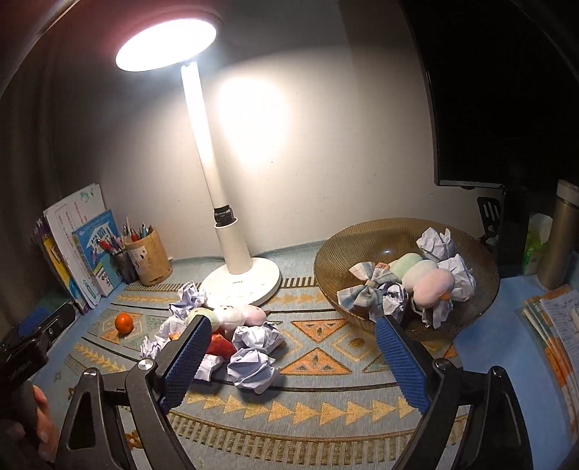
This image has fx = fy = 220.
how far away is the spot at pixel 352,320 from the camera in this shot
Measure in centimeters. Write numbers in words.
Twenty-two centimetres

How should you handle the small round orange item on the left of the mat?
Grip it gently so it doesn't roll away.

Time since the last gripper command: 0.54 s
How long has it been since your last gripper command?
It has been 0.54 s since my last gripper command.

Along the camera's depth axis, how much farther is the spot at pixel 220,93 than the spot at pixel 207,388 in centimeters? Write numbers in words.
Ten centimetres

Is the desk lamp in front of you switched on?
Yes, it's on.

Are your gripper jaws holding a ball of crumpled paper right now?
No, they're empty.

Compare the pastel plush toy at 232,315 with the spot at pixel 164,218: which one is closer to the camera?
The pastel plush toy at 232,315

